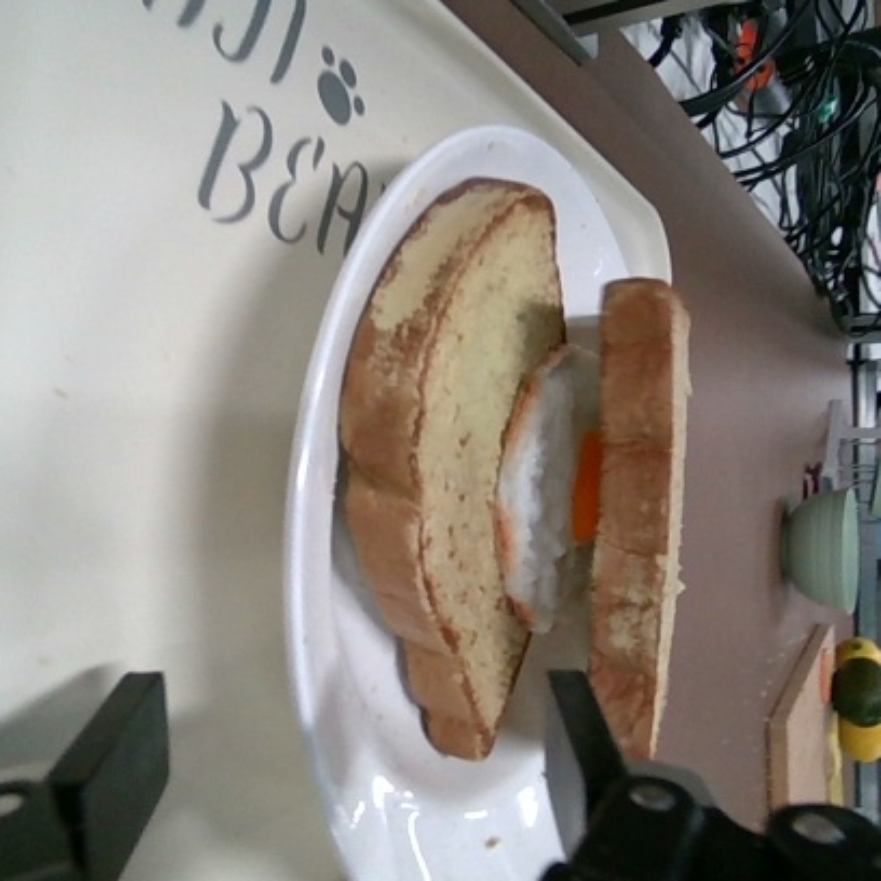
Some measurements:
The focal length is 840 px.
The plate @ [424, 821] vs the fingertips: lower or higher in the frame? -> lower
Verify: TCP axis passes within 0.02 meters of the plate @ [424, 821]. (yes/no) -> no
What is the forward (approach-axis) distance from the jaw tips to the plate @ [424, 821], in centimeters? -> 4.0 centimeters
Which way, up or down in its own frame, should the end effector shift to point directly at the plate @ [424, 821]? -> down
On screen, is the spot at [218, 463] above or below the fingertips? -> above
